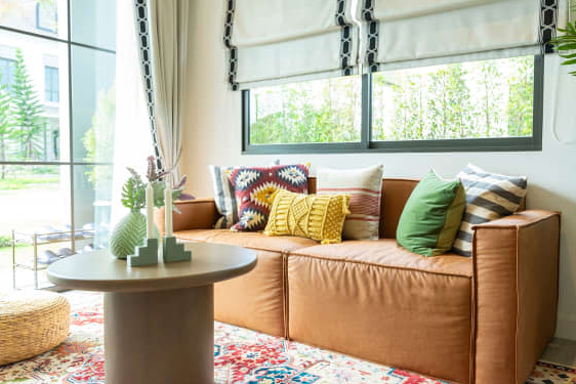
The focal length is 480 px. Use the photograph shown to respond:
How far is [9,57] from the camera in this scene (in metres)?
3.10

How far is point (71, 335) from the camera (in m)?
2.45

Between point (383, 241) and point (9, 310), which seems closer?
point (9, 310)

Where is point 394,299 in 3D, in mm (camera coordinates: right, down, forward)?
(440, 445, 1958)

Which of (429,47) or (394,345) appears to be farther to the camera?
(429,47)

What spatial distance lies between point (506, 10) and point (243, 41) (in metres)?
1.84

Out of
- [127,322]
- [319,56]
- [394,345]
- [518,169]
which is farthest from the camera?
[319,56]

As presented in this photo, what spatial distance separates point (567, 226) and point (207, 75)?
9.12 ft

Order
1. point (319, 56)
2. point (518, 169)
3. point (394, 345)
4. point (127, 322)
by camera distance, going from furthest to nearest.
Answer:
point (319, 56) > point (518, 169) > point (394, 345) > point (127, 322)

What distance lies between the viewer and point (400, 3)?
2.76 m

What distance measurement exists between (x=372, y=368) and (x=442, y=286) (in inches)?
19.1

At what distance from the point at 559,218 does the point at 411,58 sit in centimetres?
120

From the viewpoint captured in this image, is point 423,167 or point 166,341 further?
point 423,167

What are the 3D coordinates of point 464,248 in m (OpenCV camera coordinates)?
(0.78, 0.25, 2.08)

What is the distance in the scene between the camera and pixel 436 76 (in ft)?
9.27

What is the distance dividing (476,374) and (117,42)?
3144 mm

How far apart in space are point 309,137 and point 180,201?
98 cm

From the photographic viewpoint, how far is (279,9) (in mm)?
3346

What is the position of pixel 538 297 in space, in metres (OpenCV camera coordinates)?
(1.02, 0.43, 1.89)

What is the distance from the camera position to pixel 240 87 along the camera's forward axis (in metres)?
3.66

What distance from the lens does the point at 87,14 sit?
3.43 m

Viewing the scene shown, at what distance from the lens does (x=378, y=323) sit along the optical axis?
6.59 ft

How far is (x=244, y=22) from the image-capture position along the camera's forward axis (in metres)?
3.56
